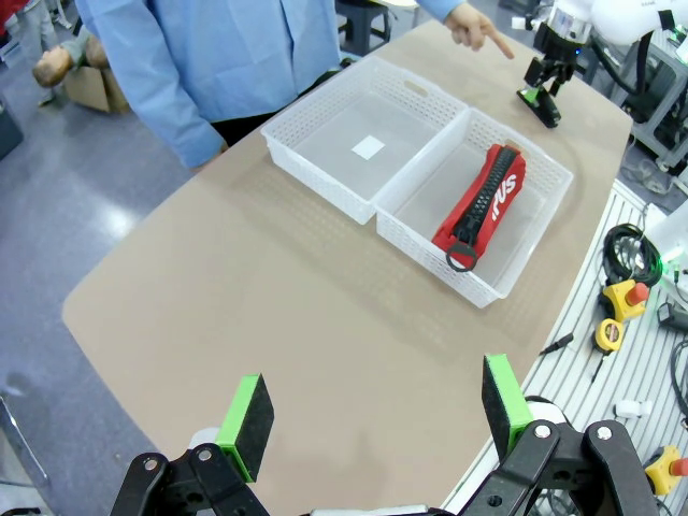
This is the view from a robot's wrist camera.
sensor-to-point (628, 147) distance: 2022 mm
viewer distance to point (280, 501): 410 mm
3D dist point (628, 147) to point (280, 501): 2740 mm
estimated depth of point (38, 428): 1174 mm
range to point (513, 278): 476 mm
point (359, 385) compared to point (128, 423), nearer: point (359, 385)
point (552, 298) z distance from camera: 549 mm
